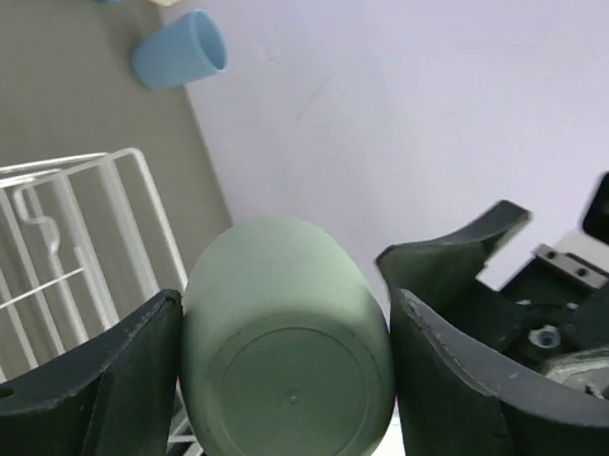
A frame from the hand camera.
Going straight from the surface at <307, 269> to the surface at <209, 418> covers 5 centimeters.
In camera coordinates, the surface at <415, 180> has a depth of 72 centimeters.
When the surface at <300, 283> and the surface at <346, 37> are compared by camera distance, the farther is the surface at <346, 37>.
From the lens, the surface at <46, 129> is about 47 centimeters away.
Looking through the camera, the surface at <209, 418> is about 12 centimeters away.
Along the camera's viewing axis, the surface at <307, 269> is 13 centimeters out.
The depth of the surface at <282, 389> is 12 centimeters.
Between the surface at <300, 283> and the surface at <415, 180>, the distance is 62 centimeters.
